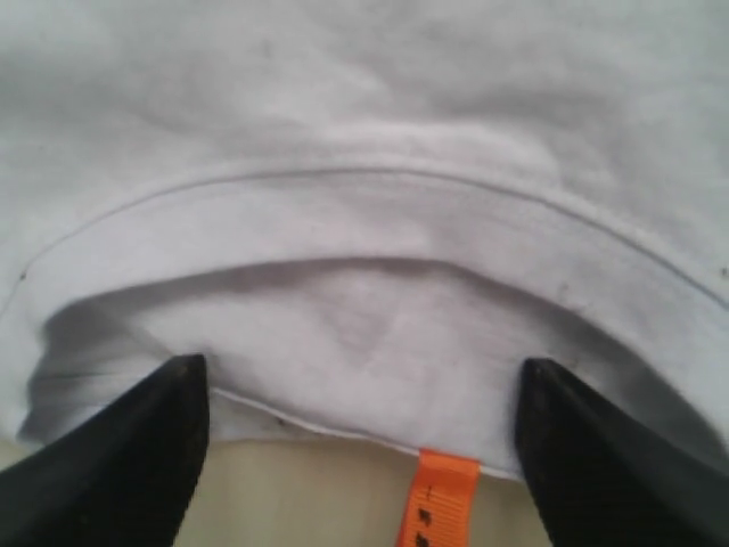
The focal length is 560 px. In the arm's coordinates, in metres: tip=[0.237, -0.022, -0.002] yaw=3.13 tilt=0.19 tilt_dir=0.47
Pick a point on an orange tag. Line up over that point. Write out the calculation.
Orange tag: at (439, 501)
Where the gripper would land: (369, 397)
Offset right in the image ≈ 0.015 m
Offset up in the image ≈ -0.015 m
Image right, in the arm's axes = (cos(yaw), sin(yaw)) = (cos(3.13), sin(3.13)) = (-1.000, 0.012)
Image up, in the arm's axes = (-sin(yaw), cos(yaw)) = (-0.012, -1.000)
Move = offset right · image right + offset up · image up = 0.015 · (-1.000, 0.012) + (-0.015) · (-0.012, -1.000) = (-0.015, 0.015) m
Goal = tip + move = (0.237, -0.022) + (-0.015, 0.015) = (0.222, -0.007) m
Length of the move = √((-0.015)² + 0.015²) = 0.021 m
Lined up before moving (within 0.02 m)? 0.021 ≥ 0.02, so no
